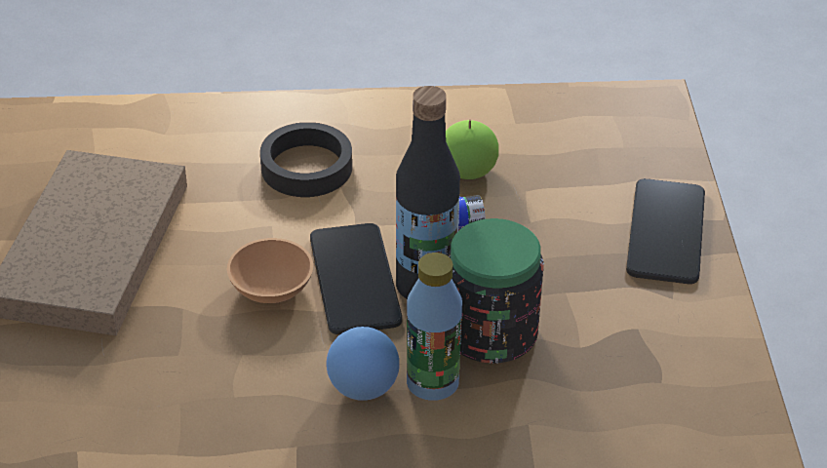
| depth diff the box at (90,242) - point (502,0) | -5.4 feet. |
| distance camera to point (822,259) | 8.8 feet. |
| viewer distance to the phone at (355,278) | 5.2 feet. |
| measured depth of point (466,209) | 5.4 feet. |
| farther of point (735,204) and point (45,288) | Point (735,204). |
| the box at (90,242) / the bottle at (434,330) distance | 1.3 feet. |
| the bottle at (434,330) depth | 4.7 feet. |
